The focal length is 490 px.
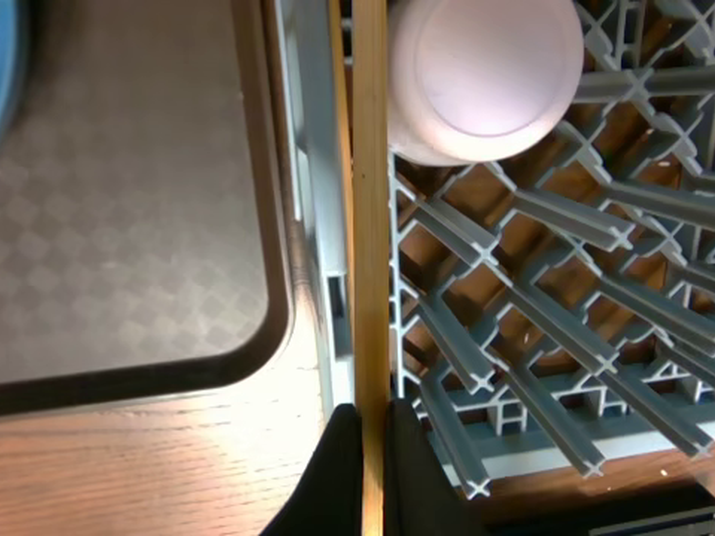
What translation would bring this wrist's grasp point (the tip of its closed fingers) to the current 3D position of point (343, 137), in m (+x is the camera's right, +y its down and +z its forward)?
(-0.004, -0.073, 0.049)

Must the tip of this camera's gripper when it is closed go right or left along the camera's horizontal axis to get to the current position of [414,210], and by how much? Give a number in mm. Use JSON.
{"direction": "right", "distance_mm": 29}

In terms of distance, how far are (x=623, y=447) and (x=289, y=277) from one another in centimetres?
22.9

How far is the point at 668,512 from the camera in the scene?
34.1cm

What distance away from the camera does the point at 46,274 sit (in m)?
0.241

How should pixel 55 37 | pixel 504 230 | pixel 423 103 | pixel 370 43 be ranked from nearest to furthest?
pixel 370 43 < pixel 423 103 < pixel 55 37 < pixel 504 230

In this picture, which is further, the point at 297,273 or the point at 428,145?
the point at 297,273

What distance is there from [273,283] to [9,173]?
13.3cm

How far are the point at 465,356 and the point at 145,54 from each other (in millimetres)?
194

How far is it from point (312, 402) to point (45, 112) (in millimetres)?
203

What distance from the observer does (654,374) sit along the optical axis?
29.7 centimetres

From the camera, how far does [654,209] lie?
22.1 centimetres

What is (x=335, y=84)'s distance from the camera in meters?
0.138

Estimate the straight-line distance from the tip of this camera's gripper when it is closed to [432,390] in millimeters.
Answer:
181

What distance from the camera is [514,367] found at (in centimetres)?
28.6

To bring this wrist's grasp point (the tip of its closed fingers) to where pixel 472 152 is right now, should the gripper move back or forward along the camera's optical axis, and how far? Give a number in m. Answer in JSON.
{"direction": "forward", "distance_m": 0.053}

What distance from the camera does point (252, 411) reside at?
0.938 ft

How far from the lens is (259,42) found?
21.6 cm

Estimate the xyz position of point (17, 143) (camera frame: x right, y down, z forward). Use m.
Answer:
(-0.156, -0.057, 0.220)

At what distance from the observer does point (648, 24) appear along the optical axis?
23.6 cm

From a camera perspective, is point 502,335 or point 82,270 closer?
point 82,270

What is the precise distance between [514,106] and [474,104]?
1.1 centimetres

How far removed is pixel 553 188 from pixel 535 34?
0.142 metres

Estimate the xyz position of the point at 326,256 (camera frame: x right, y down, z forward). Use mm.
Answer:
(-10, -4, 155)

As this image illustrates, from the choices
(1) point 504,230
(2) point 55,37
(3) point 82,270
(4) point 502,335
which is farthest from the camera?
(4) point 502,335

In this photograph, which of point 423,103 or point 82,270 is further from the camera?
point 82,270

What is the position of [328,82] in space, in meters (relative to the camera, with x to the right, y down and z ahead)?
(-0.008, -0.053, 0.139)
